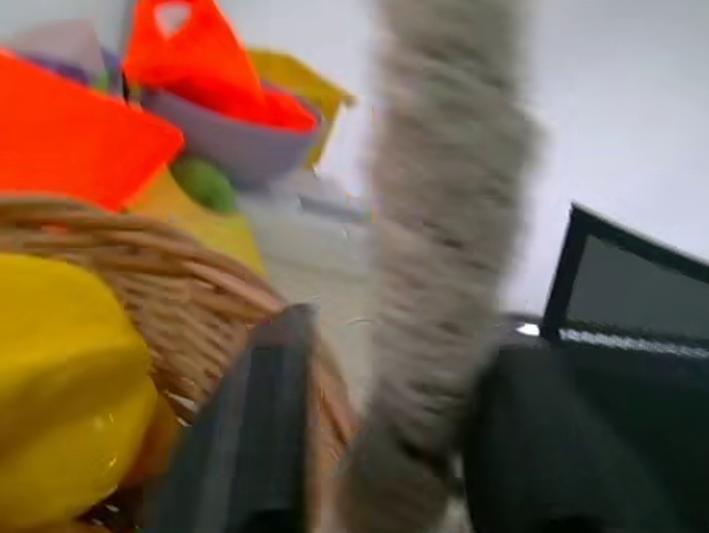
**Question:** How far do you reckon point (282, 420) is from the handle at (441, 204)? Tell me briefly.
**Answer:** The handle at (441, 204) lies at a distance from point (282, 420) of about 3.0 centimetres.

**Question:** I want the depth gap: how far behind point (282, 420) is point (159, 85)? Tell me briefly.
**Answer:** From the viewpoint, point (159, 85) is farther than point (282, 420) by approximately 34.0 centimetres.

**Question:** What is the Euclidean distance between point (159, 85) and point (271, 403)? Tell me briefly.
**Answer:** Point (271, 403) lies at a distance from point (159, 85) of about 38.3 centimetres.

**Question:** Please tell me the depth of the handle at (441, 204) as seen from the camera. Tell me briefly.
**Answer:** The handle at (441, 204) appears at a camera distance of 7.3 centimetres.

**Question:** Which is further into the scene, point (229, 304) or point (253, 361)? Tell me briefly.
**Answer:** Of point (229, 304) and point (253, 361), the one farther from the camera is point (229, 304).

